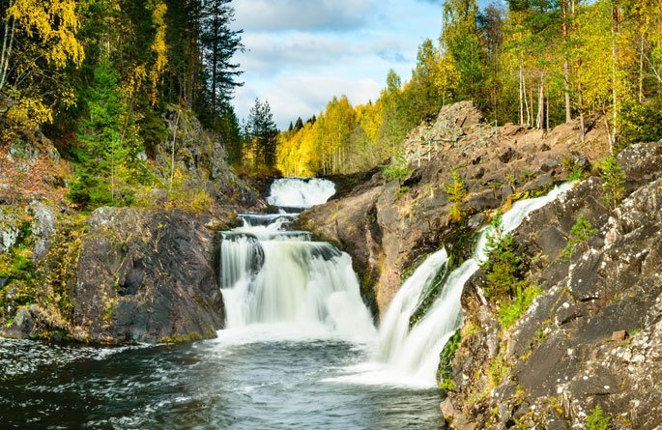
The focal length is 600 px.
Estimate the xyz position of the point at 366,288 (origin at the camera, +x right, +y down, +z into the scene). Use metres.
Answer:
(1.60, 3.37, 27.99)

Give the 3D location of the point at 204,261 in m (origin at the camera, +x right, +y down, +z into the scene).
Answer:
(-5.63, 2.04, 26.42)

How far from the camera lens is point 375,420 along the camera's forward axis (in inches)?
553

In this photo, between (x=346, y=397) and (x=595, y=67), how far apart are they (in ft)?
75.6

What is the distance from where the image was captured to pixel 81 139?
88.0 feet

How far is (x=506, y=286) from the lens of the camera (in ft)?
46.3

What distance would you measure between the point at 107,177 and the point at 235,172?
102 ft

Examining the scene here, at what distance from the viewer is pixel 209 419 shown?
14.2m

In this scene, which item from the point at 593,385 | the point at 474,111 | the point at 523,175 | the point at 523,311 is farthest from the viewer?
the point at 474,111

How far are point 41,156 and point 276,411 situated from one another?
69.3ft

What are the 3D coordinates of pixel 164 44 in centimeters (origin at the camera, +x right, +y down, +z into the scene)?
(-1240, -1267, 4381)

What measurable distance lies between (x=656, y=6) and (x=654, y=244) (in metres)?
24.0

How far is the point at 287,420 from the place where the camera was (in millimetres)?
14263

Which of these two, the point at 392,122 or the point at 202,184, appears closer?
the point at 202,184

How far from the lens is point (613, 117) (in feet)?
88.2

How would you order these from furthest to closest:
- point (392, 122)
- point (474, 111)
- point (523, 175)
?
point (392, 122), point (474, 111), point (523, 175)

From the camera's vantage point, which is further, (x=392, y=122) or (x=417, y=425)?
(x=392, y=122)

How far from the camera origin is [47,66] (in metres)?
31.2

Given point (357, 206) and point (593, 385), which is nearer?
point (593, 385)

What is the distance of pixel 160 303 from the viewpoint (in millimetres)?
23778

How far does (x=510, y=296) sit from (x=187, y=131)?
37642mm

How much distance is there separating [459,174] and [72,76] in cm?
2153

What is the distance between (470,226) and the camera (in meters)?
20.6
